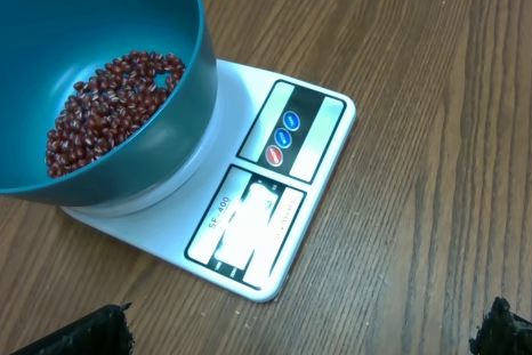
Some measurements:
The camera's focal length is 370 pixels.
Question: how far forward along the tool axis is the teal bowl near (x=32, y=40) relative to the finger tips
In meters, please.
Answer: About 0.20 meters along the axis.

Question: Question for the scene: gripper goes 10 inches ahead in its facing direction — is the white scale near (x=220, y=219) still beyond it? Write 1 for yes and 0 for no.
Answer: 0

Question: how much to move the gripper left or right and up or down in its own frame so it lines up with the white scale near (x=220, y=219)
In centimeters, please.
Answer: Go 6 centimeters left and 4 centimeters down.

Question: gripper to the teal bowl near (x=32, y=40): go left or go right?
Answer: Left!

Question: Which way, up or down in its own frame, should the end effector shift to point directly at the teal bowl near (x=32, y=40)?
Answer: It's up in the gripper's frame.

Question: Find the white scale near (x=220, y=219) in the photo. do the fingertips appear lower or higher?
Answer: In the photo, the fingertips appear lower than the white scale near (x=220, y=219).

